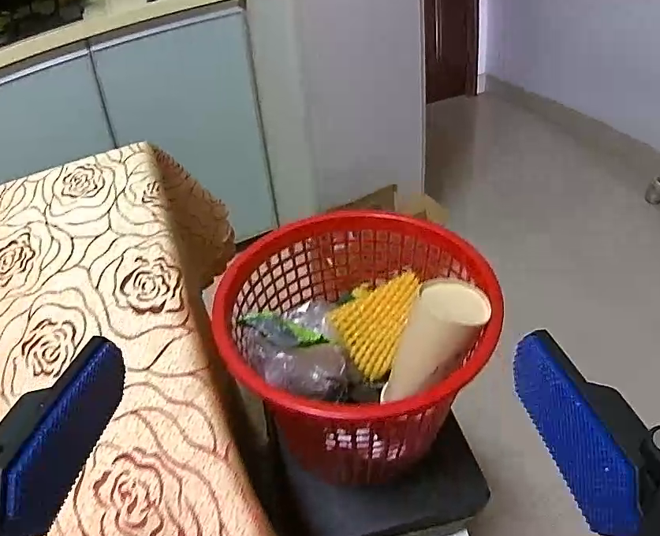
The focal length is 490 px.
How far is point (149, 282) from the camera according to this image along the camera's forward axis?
0.361m

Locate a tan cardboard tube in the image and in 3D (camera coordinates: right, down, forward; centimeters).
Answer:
[438, 336], at (7.0, 4.5, 30.6)

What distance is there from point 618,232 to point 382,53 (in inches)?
39.03

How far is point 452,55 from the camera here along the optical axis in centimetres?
214.4

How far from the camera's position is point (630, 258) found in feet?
4.225

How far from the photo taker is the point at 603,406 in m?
0.080

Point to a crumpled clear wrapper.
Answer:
[300,359]

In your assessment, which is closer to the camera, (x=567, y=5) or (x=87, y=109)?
(x=87, y=109)

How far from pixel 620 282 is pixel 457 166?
0.778 meters

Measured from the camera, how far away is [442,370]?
315 mm

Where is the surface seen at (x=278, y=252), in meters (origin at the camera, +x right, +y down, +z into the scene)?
(-0.043, -0.013, 0.408)

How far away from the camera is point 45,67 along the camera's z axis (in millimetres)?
873

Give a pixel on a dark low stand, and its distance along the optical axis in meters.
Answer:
(442, 493), 0.402 meters

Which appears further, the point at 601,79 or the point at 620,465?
the point at 601,79

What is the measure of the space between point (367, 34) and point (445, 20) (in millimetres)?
1349

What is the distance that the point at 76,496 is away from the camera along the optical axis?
22.5 cm

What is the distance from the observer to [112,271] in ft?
1.229

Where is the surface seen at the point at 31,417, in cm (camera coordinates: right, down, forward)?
(-5.6, 3.0, 7.7)

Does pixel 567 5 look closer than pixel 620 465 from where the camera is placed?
No

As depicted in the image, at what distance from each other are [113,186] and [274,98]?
69.0 centimetres
